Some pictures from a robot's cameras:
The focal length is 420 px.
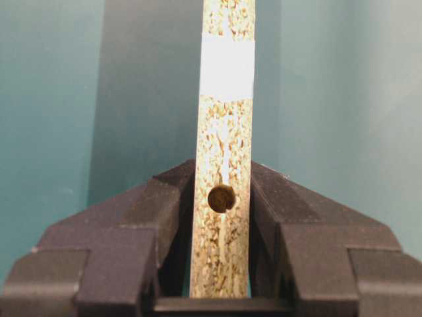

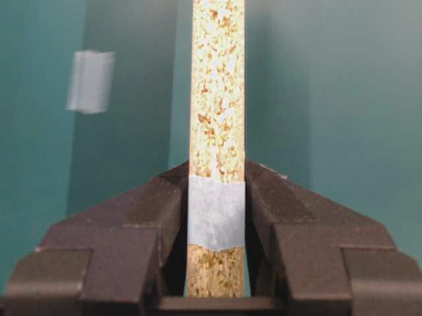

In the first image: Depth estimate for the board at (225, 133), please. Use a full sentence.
The depth of the board at (225, 133) is 5.6 inches.
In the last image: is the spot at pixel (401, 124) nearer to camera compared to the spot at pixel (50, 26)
Yes.
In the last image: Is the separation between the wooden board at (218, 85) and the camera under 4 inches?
No.
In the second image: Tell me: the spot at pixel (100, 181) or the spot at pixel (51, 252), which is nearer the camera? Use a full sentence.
Between the spot at pixel (51, 252) and the spot at pixel (100, 181), the nearer to the camera turns out to be the spot at pixel (51, 252).
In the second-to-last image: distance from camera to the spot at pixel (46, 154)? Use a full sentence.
The distance from the camera to the spot at pixel (46, 154) is 6.7 inches.
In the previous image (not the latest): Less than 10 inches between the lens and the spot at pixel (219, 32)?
Yes.
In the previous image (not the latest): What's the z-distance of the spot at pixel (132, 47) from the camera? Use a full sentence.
The camera sees the spot at pixel (132, 47) at a depth of 7.0 inches.
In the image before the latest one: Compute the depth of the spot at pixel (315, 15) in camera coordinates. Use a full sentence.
The spot at pixel (315, 15) sits 7.2 inches from the camera.
